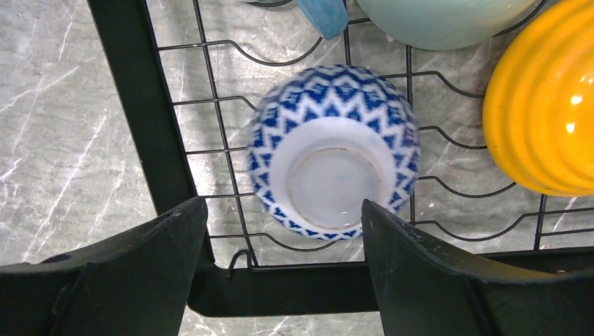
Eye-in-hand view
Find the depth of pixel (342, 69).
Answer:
168 mm
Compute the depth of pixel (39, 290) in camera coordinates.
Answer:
53 mm
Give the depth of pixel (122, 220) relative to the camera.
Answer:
272 mm
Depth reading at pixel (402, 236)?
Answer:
96 mm
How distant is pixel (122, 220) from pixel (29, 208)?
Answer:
91 mm
